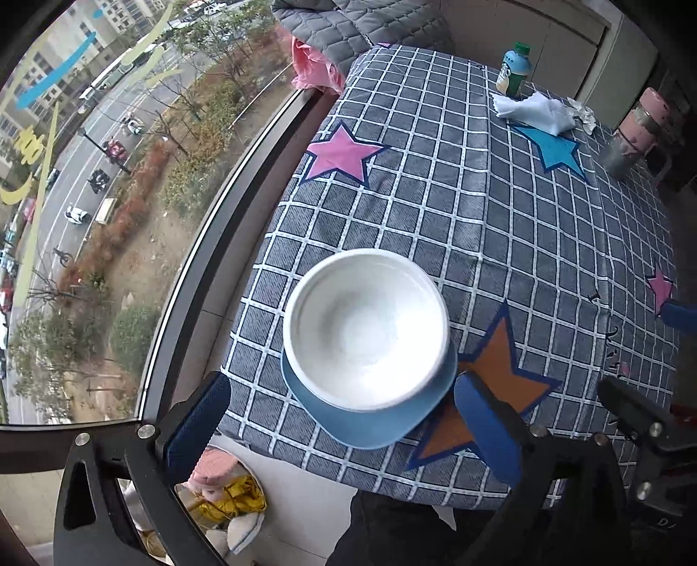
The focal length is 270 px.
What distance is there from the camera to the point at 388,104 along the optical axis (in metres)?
0.323

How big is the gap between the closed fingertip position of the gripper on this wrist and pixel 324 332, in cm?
9.6

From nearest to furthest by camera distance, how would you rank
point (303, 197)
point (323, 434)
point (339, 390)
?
1. point (339, 390)
2. point (323, 434)
3. point (303, 197)

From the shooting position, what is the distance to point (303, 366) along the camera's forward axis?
0.197 meters

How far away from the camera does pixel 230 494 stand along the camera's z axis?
59.1 centimetres

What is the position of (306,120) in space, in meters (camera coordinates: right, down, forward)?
(-0.135, -0.670, 0.853)

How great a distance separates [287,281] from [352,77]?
15.18 inches

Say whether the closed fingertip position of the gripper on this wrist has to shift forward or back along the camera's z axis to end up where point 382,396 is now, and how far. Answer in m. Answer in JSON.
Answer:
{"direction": "forward", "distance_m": 0.057}

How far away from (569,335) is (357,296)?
25.1cm

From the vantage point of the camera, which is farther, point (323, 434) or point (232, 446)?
point (232, 446)

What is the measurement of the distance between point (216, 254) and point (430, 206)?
0.642 m

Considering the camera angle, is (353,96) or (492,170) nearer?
(492,170)

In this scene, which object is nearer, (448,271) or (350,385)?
(350,385)

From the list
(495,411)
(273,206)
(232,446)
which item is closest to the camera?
(495,411)

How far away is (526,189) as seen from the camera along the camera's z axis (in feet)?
0.887

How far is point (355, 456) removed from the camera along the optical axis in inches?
8.98

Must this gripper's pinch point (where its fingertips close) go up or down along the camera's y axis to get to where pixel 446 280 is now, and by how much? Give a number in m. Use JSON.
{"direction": "up", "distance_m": 0.052}

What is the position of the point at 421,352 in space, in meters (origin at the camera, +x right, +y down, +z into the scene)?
(0.062, 0.043, 0.199)

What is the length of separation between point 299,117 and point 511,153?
0.824 metres

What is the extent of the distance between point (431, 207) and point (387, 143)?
11.2 cm

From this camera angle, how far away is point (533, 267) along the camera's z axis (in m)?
0.247

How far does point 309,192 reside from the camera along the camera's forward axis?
0.963ft

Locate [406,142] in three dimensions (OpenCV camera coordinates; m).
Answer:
(0.085, -0.205, 0.306)

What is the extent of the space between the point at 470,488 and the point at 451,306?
0.639 feet

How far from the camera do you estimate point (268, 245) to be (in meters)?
0.286

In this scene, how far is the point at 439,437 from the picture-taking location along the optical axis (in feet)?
0.729

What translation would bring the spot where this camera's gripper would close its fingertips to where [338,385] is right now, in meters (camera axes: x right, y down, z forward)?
(-0.003, 0.033, 0.071)
